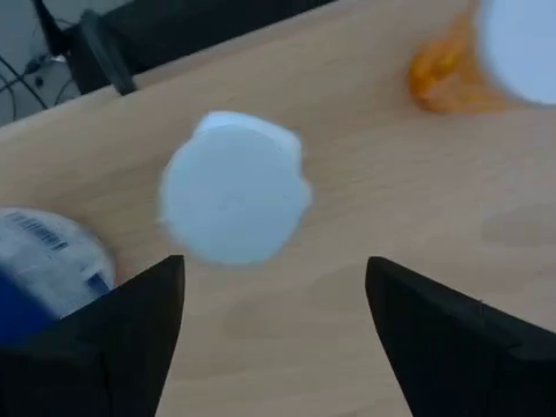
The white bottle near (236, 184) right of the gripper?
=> No.
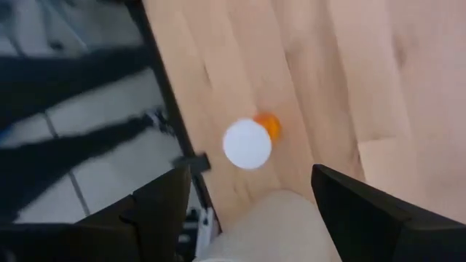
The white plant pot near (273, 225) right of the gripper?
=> Yes.
